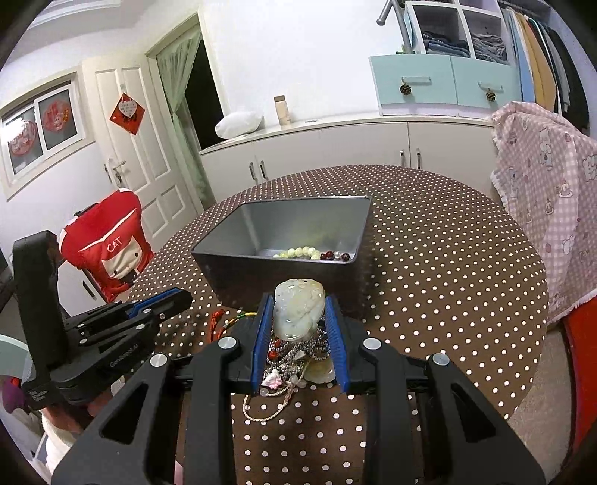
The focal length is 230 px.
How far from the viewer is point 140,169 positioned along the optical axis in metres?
1.527

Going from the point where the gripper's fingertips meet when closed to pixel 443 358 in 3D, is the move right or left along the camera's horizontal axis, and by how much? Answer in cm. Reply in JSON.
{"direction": "right", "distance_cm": 5.1}

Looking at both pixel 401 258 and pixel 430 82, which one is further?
pixel 430 82

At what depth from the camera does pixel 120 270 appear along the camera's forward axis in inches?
30.11

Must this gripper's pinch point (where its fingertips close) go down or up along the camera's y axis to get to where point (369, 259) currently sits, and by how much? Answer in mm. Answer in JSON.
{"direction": "up", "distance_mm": 24}

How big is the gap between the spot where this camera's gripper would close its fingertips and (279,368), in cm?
5.3

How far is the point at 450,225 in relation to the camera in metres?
0.236

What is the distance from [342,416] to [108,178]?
1913mm

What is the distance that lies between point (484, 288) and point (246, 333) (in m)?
0.196

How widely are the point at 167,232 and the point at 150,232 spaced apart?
210 millimetres

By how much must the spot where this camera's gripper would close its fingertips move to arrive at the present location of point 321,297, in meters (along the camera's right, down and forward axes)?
(0.011, -0.008, -0.008)

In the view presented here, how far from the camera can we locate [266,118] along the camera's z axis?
55.69 inches

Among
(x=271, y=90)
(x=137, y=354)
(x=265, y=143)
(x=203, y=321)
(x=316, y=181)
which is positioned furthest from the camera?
(x=271, y=90)

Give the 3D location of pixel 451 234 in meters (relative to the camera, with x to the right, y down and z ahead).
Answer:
(0.175, -0.010, 0.221)

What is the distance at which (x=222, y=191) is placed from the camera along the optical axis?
1313 mm

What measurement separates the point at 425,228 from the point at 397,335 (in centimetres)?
15.0

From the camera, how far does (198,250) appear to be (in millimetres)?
192

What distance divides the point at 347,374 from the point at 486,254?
21.4cm

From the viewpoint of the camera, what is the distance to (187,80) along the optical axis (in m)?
1.553

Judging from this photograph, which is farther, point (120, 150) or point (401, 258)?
point (120, 150)

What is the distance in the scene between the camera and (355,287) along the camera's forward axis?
0.139 metres

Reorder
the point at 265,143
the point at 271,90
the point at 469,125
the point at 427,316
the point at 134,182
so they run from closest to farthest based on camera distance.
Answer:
the point at 427,316
the point at 469,125
the point at 265,143
the point at 271,90
the point at 134,182

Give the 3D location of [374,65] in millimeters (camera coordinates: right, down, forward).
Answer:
(326, -757, 719)

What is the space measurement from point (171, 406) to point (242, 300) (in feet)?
0.470

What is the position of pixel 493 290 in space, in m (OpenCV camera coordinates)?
(0.173, 0.041, 0.146)

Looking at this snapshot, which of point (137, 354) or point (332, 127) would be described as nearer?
point (137, 354)

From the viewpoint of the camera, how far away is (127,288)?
0.789 metres
